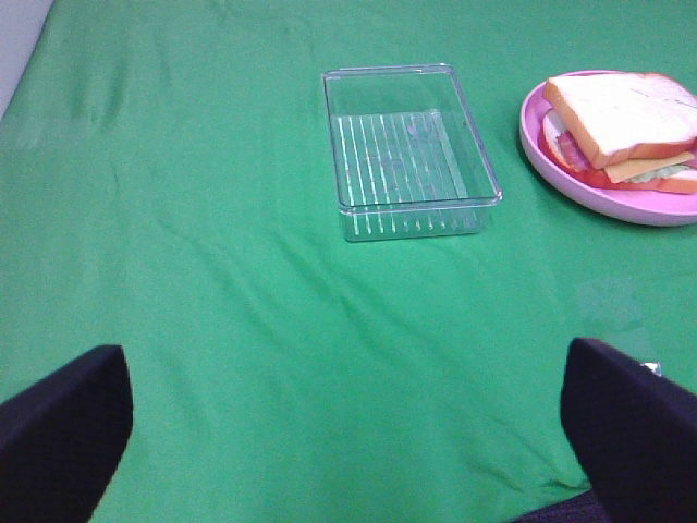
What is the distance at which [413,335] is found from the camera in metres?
0.405

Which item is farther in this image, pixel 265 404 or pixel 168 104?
pixel 168 104

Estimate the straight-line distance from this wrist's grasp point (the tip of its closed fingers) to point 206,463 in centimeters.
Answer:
26.4

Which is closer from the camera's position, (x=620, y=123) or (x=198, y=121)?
(x=620, y=123)

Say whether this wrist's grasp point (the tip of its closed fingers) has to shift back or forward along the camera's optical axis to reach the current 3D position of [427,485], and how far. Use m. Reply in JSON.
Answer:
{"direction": "forward", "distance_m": 0.217}

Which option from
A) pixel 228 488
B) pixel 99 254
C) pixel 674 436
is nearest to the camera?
pixel 674 436

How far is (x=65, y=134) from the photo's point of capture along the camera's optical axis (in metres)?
0.538

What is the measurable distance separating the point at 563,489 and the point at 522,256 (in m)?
0.183

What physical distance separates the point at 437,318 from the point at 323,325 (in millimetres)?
87

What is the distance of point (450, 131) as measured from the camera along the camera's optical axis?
545 mm

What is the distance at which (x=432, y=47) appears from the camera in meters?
0.657

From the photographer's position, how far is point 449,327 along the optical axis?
41.0cm

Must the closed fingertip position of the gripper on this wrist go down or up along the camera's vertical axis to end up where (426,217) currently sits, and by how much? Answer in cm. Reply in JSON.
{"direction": "up", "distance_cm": 4.8}

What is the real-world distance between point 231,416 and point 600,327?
28.0cm

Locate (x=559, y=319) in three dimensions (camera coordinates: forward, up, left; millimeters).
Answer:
(416, -63, -164)

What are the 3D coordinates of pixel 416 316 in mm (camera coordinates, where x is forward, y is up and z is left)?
(415, -61, -54)

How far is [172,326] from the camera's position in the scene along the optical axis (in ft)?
1.327

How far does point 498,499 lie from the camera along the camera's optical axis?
1.098ft

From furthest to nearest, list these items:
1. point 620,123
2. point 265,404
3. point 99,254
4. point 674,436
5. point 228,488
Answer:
point 620,123 → point 99,254 → point 265,404 → point 228,488 → point 674,436

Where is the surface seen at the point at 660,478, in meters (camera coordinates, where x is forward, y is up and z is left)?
(0.089, -0.040, -0.052)

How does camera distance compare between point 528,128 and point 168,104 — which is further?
point 168,104

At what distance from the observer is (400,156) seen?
0.532m

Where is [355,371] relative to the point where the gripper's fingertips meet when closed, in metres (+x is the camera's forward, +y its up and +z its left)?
(0.265, -0.064, -0.007)

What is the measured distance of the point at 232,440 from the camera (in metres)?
0.352

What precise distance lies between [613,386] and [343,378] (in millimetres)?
294

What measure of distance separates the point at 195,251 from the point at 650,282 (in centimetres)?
37.4
